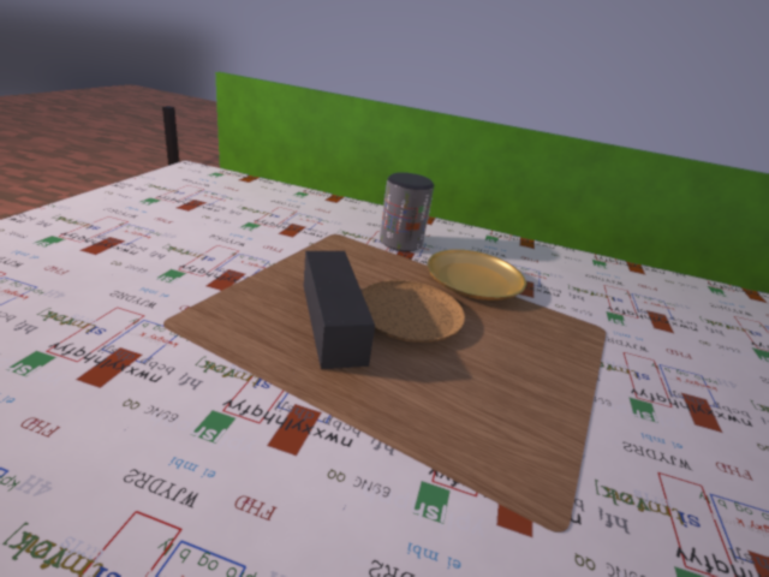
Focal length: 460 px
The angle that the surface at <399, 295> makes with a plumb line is 88°.
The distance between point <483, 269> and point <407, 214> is 14.5 centimeters.
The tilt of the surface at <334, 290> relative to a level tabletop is 0°.
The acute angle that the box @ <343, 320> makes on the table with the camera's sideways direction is 75°.
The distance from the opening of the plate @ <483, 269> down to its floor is 1.4 centimeters.
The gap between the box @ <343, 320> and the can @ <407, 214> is 15.3 centimeters.
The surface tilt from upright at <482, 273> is 89°.
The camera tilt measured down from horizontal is 30°.
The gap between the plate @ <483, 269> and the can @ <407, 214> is 4.5 centimeters.
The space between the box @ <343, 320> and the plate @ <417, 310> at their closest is 0.5 centimeters.
